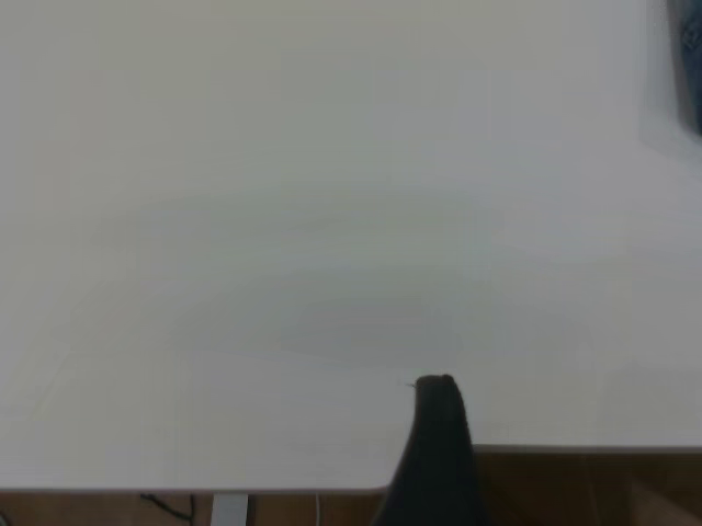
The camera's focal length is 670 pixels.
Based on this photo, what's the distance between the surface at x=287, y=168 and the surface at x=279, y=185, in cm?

1.4 cm

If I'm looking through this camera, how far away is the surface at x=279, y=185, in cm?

44.2 cm

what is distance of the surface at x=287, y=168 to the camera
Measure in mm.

445 mm

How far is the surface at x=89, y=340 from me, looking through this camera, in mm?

405 mm

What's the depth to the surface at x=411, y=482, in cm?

8.9 cm

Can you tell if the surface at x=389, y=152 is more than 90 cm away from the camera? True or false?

False

